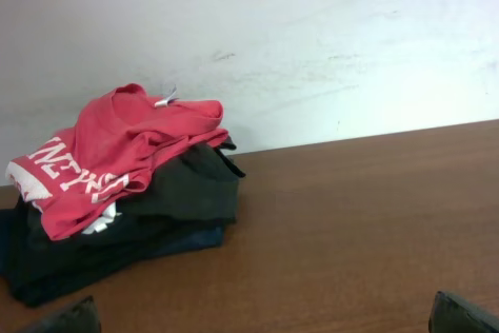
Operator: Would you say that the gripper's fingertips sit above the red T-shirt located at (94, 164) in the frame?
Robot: no
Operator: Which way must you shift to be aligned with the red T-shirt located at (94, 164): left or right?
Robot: left
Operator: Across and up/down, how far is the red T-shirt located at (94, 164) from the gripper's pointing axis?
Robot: left: 19.6 cm, down: 7.1 cm
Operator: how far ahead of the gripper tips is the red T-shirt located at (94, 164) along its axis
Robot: 28.7 cm
